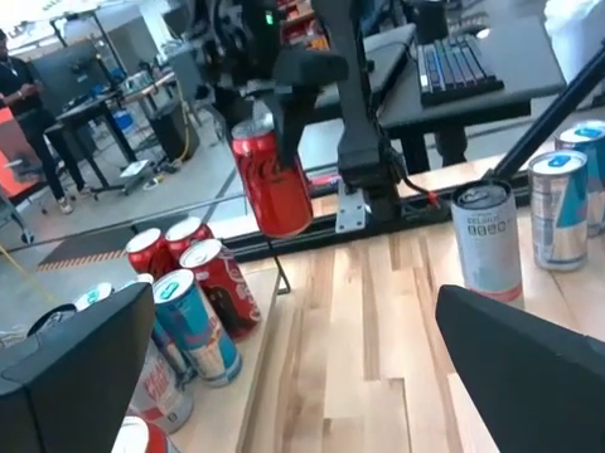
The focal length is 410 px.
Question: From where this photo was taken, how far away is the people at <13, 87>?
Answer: 3.684 meters

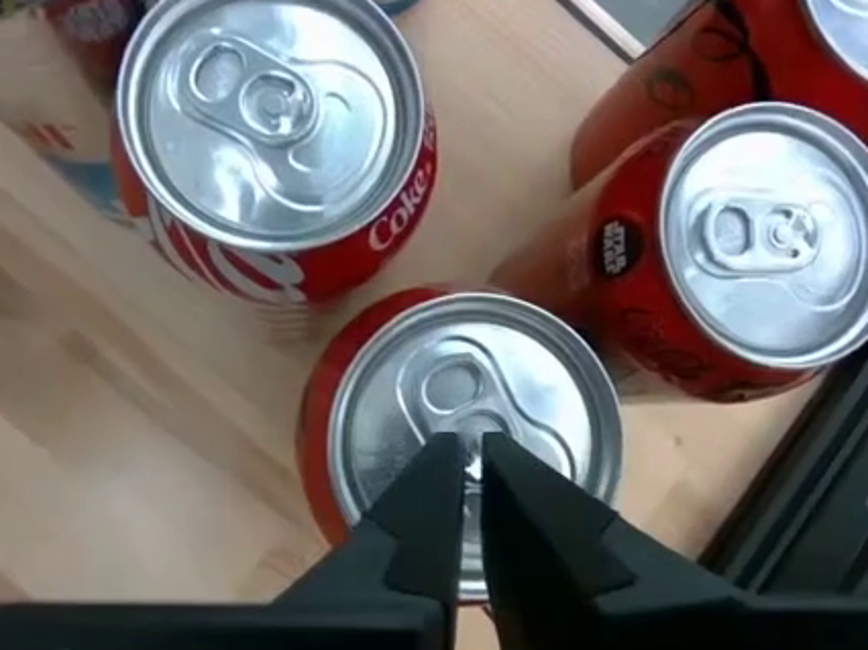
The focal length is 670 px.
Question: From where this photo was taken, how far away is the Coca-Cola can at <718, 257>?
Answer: 0.124 meters

